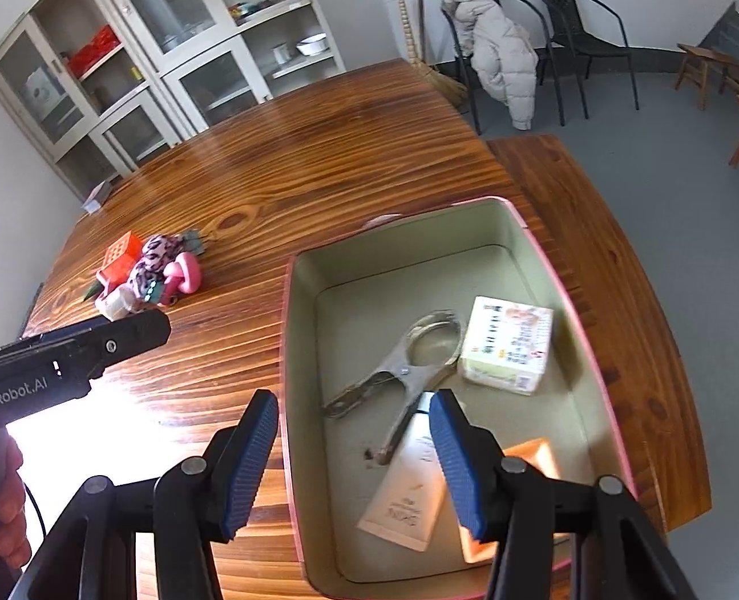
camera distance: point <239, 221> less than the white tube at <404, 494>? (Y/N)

N

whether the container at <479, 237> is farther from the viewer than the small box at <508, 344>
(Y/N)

Y

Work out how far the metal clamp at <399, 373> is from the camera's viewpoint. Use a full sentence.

The metal clamp at <399, 373> is at a depth of 228 millimetres.

